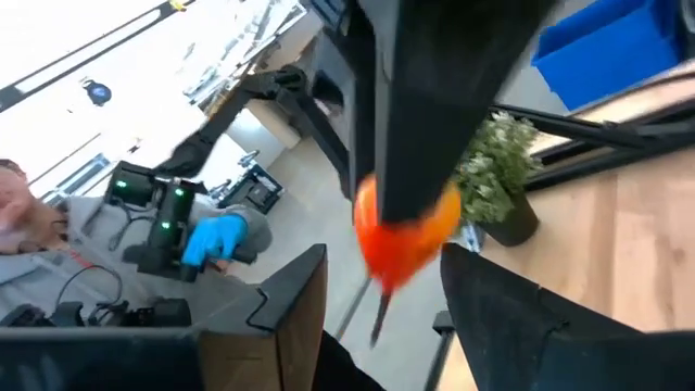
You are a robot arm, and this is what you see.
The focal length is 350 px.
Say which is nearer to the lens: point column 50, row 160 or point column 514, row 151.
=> Looks like point column 514, row 151.
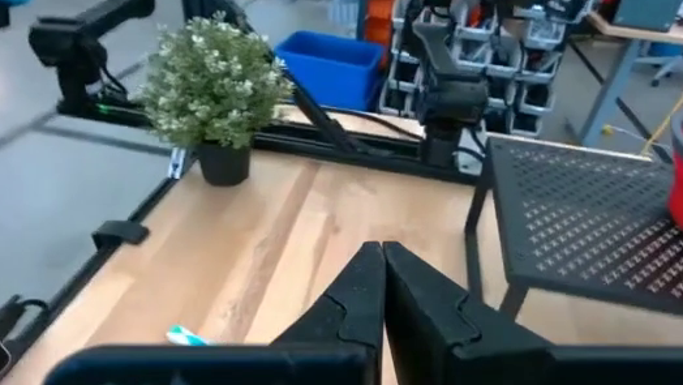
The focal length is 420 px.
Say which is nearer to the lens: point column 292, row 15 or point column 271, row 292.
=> Looks like point column 271, row 292.
